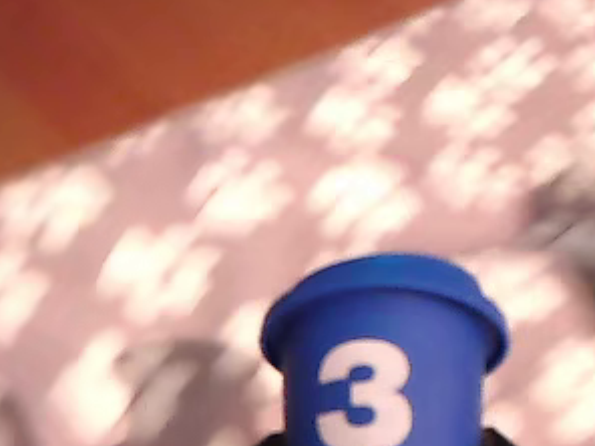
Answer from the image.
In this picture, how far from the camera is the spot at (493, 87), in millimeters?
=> Approx. 354 mm
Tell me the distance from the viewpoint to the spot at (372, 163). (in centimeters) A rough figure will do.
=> Approx. 31 cm
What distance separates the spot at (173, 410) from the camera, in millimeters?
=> Approx. 229 mm
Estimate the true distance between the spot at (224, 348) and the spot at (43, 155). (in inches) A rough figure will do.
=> Approx. 4 in
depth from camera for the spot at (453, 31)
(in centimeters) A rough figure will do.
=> Approx. 38 cm
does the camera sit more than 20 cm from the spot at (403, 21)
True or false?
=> True
